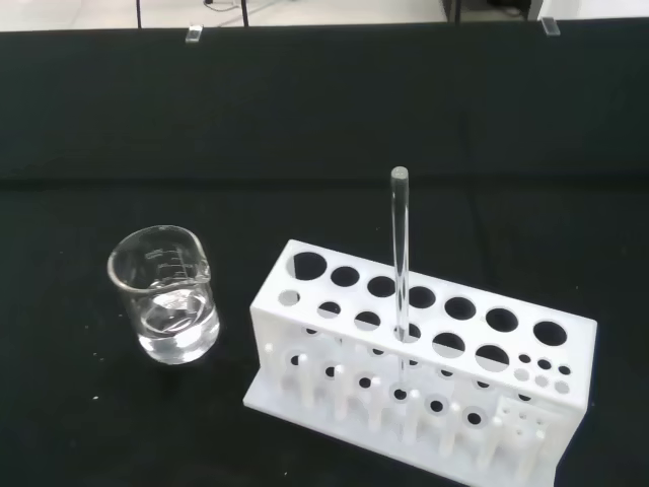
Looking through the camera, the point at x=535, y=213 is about 615 millimetres away.
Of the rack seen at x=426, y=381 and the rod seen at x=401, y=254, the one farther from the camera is the rack.
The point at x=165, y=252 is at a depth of 497 millimetres.
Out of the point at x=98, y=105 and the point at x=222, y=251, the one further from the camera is the point at x=98, y=105.
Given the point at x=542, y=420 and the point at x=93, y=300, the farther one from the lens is the point at x=93, y=300.
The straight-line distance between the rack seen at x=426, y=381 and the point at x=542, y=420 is 86 millimetres.
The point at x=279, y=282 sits 448 millimetres from the camera.
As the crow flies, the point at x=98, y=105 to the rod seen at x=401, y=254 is 568 millimetres.
